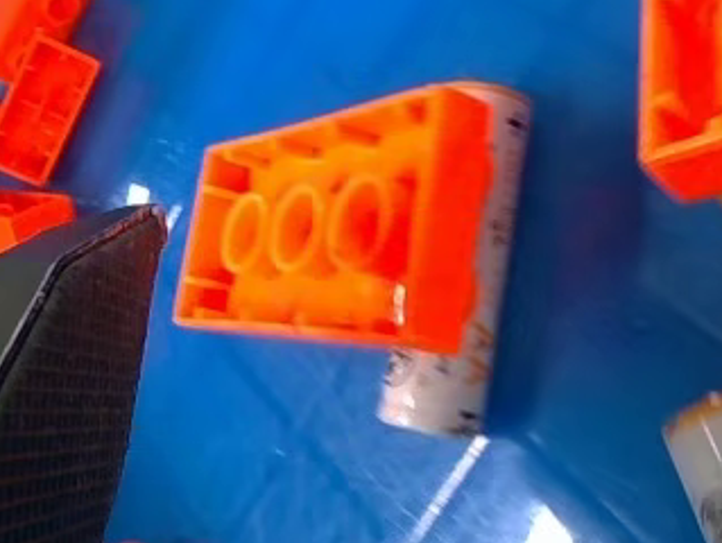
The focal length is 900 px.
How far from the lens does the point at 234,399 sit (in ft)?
0.54

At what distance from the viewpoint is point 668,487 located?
4.33 inches

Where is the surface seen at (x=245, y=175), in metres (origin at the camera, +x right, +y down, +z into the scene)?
(-0.019, -0.016, 0.147)

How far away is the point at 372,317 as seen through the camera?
0.12 m

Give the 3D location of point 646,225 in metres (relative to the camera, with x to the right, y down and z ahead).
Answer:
(0.037, -0.006, 0.118)

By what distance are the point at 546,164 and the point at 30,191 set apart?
5.98 inches

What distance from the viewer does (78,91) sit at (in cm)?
22.7

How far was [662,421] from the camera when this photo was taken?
112mm

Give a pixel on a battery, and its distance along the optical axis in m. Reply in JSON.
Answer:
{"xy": [437, 390], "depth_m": 0.119}

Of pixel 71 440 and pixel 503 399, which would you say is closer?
pixel 71 440

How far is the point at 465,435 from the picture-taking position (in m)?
0.12

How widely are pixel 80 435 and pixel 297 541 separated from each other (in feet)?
0.26

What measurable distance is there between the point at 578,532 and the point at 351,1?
0.10 m

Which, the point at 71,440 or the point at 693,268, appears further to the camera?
the point at 693,268

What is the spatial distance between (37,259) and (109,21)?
174 mm

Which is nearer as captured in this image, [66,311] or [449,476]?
[66,311]

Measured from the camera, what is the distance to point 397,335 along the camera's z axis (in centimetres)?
11.5

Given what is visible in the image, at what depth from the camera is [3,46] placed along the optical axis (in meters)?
0.23
